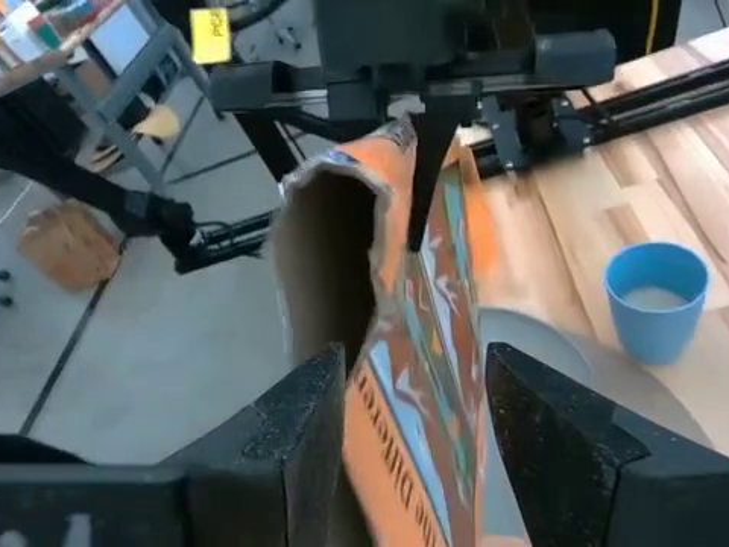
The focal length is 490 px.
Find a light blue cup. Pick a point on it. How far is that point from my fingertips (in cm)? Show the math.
Where the fingertips would meet: pixel (420, 360), depth ≈ 10.9 cm
Light blue cup: pixel (653, 265), depth ≈ 44.7 cm
Forward = object depth − fingertip depth = 44.7 − 10.9 = 33.8 cm
Right of the fingertips ≈ 24.6 cm
Down from the fingertips ≈ -2.9 cm
Distance = √(forward² + right² + down²) = √(33.8² + 24.6² + (-2.9)²) = 41.9 cm
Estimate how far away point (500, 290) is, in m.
0.587
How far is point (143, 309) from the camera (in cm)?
233.5
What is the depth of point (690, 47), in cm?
75.6
